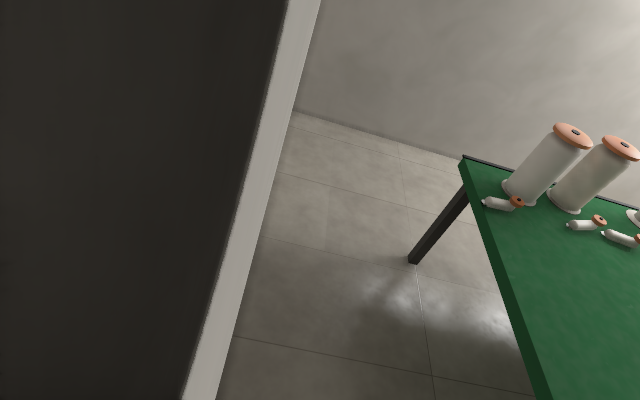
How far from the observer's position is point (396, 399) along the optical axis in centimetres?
161.2

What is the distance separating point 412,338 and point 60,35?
1979mm

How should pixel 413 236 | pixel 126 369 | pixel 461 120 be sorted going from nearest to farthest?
pixel 126 369
pixel 413 236
pixel 461 120

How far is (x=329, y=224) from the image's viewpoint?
2.26 metres

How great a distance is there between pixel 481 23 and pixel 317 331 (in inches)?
92.85

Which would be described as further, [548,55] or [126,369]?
[548,55]

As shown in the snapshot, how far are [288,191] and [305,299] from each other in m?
0.79

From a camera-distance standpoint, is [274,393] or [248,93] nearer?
[248,93]

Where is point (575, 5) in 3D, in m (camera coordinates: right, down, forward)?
(1.731, -1.318, 2.378)

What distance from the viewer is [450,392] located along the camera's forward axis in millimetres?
1709

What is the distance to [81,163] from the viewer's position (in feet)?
0.62

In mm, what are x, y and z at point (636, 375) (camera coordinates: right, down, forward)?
(1010, 560, 1120)

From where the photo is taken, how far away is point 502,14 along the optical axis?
2448mm

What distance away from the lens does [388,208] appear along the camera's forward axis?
8.319 ft

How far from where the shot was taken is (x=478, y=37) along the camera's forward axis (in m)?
2.56

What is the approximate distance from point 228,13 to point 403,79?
2.63 metres

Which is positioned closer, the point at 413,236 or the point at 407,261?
the point at 407,261

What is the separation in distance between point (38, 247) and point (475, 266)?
2.54 m

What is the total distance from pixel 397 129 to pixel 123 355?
3.02 metres

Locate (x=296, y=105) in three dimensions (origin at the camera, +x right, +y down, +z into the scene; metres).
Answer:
(-0.204, -0.821, 3.049)

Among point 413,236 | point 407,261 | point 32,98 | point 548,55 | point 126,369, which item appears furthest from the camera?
point 548,55

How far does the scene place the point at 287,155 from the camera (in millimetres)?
2628

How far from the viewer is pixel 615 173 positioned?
153.5 cm
